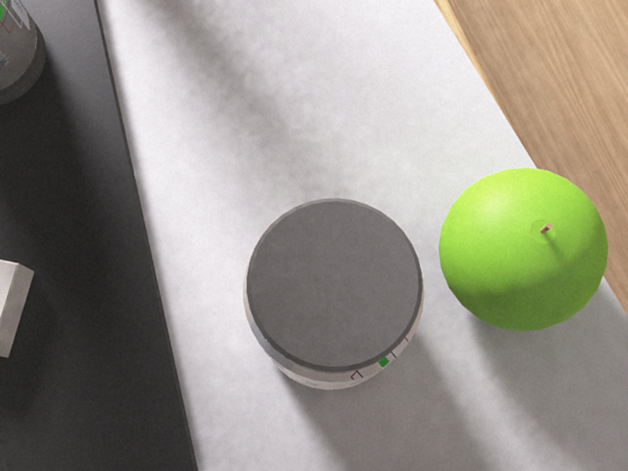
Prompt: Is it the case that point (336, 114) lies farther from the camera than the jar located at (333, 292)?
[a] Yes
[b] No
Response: a

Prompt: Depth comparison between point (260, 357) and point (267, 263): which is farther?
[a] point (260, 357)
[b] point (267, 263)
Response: a

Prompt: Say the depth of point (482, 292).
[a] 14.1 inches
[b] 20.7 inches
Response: a

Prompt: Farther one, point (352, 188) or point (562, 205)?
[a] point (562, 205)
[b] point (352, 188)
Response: b

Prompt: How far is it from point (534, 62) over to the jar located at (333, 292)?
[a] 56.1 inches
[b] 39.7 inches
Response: b

